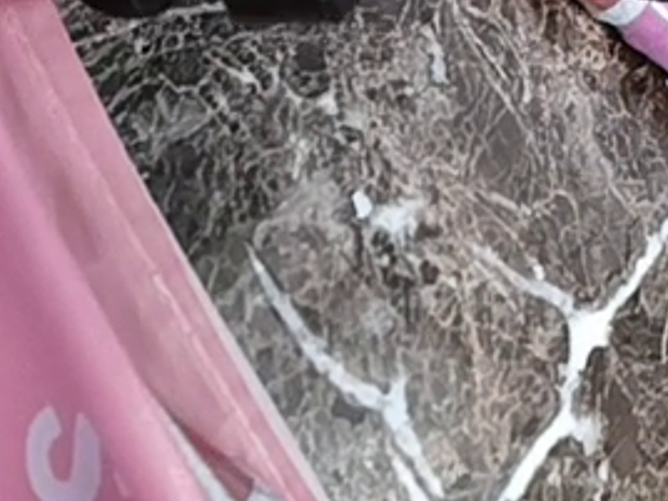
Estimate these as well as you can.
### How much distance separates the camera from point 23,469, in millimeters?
Approximately 127 millimeters.

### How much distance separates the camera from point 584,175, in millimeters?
Approximately 235 millimeters.

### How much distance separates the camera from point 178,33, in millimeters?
Approximately 179 millimeters.

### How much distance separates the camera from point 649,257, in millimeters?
Approximately 244 millimeters.

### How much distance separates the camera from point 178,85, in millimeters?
Approximately 176 millimeters.

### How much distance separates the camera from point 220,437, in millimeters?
Approximately 158 millimeters.

